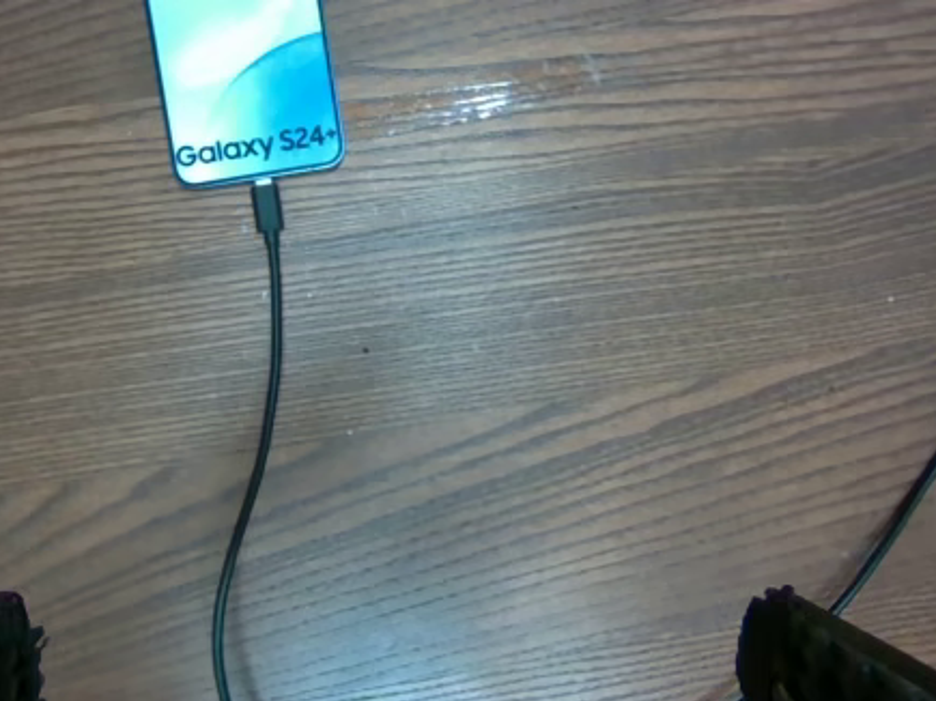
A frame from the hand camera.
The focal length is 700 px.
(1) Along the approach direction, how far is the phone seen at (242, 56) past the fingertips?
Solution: roughly 25.9 centimeters
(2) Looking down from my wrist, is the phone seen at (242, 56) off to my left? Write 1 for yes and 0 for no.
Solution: 1
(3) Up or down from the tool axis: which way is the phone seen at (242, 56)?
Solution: up
